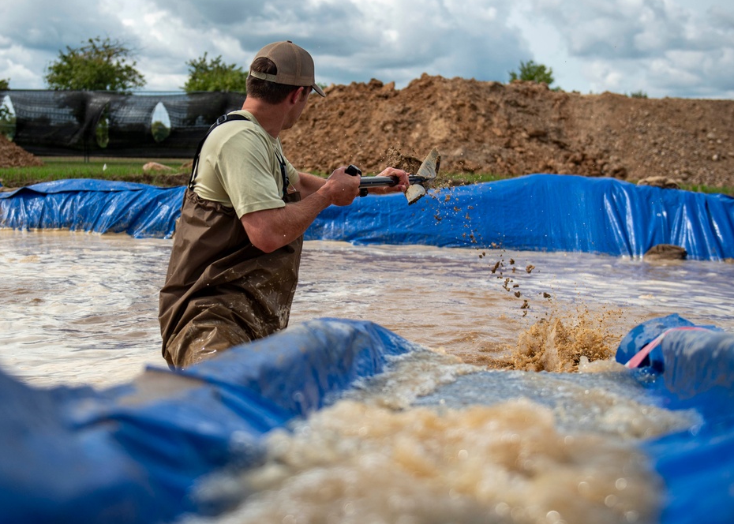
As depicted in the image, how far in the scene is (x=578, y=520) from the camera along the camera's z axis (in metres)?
1.08

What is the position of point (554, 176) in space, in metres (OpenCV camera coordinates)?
(2.78, -1.27, 10.41)

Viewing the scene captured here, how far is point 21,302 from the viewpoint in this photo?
5.63 m

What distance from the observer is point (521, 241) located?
33.1 feet

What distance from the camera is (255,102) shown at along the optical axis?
2.76m

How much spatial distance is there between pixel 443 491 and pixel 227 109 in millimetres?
20322

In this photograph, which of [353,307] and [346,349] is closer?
[346,349]

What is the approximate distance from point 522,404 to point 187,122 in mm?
20577

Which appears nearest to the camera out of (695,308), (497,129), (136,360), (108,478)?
(108,478)

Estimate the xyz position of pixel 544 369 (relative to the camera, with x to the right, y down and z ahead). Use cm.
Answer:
(89, 54, 354)

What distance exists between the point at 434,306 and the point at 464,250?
4.04 meters

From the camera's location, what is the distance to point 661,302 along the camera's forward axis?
6.31 metres

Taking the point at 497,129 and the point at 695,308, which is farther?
the point at 497,129

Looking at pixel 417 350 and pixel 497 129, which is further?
pixel 497 129

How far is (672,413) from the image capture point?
1.73m

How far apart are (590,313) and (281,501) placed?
4.89 m

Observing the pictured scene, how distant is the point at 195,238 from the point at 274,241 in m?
0.32

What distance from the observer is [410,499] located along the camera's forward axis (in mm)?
1123

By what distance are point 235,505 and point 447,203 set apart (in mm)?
9082

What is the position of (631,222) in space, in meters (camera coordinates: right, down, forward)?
(3.73, -0.56, 9.87)

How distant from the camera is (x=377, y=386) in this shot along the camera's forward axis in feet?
6.48

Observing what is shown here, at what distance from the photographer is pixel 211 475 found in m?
1.19

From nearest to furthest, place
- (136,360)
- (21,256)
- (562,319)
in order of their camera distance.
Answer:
1. (136,360)
2. (562,319)
3. (21,256)
